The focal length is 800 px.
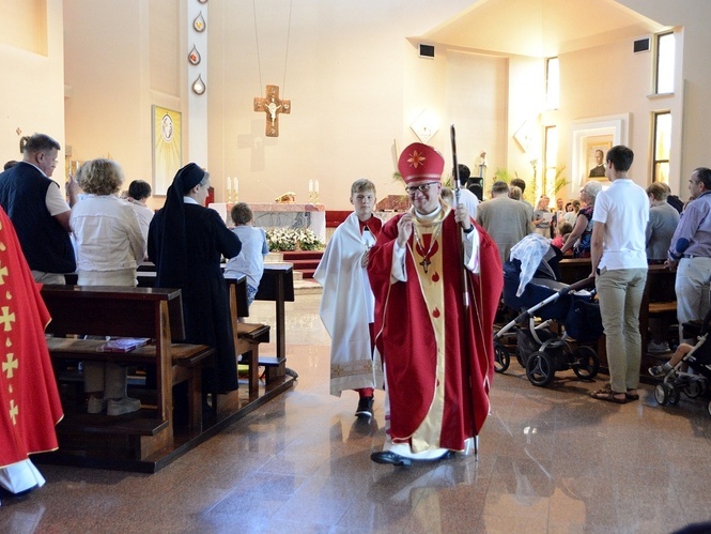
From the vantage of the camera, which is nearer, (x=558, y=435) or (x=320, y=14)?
(x=558, y=435)

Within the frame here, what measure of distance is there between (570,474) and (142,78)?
44.5 feet

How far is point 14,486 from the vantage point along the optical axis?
3.85 m

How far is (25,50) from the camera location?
1253 centimetres

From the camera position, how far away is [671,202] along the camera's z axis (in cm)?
884

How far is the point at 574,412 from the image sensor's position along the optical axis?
5518 mm

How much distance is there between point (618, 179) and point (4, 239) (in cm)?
402

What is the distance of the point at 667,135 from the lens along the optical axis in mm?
15734

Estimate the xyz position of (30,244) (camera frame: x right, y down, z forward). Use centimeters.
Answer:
(-194, -13, 479)

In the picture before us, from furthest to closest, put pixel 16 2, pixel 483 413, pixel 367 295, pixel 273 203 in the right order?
1. pixel 273 203
2. pixel 16 2
3. pixel 367 295
4. pixel 483 413

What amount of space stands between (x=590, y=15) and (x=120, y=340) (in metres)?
14.9

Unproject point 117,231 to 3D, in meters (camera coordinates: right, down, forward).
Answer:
(-1.42, -0.21, 4.76)

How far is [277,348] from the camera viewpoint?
6492 mm

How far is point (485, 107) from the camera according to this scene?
18436 millimetres

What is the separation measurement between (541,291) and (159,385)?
3.22 metres

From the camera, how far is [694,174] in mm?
6260

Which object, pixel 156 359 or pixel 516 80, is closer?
pixel 156 359

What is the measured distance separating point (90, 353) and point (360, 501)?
5.78ft

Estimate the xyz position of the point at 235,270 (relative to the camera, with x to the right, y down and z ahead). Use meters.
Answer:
(-0.94, 0.03, 6.27)

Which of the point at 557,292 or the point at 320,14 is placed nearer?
the point at 557,292

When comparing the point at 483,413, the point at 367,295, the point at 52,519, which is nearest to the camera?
the point at 52,519

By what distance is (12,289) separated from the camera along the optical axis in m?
3.85

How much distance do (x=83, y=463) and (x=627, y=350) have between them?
3.77 m
